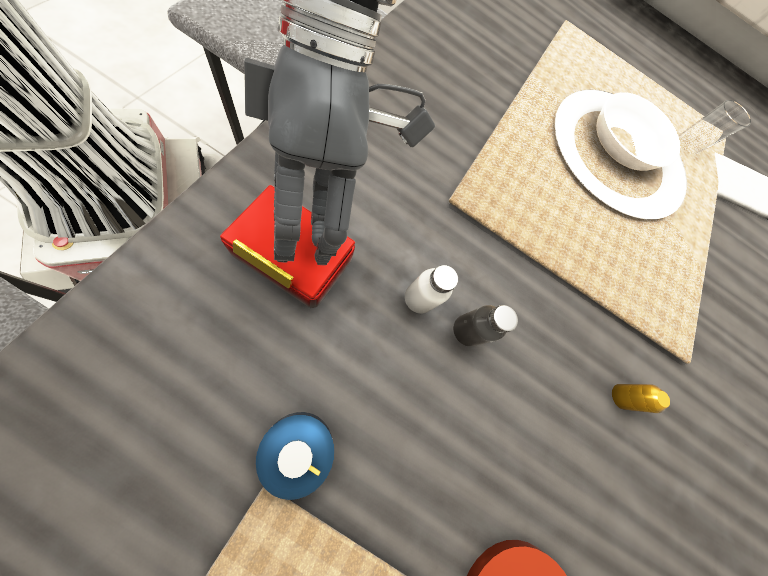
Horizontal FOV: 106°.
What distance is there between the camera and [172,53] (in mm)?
1320

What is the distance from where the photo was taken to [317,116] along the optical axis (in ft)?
0.57

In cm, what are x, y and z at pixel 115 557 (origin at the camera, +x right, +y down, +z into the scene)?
(-24.4, 24.5, 26.5)

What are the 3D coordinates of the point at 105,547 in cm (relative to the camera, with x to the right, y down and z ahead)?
(-25.3, 23.6, 26.6)

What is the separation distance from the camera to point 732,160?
25.58 inches

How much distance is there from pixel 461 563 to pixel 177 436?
335 millimetres

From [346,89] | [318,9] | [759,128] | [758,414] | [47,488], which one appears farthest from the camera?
[759,128]

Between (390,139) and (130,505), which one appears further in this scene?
(390,139)

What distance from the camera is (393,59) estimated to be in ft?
1.73

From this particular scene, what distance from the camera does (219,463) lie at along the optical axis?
0.989 feet

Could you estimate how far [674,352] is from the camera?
45.8 cm

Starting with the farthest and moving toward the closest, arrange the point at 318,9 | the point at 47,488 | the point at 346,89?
1. the point at 47,488
2. the point at 346,89
3. the point at 318,9

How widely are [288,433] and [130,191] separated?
88.5 centimetres

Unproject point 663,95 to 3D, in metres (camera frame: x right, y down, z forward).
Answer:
(0.637, -0.439, 0.666)

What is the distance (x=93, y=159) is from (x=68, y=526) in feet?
2.59

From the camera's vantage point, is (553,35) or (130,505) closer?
(130,505)

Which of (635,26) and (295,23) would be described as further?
(635,26)

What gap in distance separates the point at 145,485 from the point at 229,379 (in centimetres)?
11.6

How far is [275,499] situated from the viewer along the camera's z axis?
29.3 cm

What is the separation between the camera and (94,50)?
48.86 inches

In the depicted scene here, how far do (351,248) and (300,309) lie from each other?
10.0 centimetres

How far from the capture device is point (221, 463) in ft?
0.99

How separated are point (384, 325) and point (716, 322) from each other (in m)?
0.60
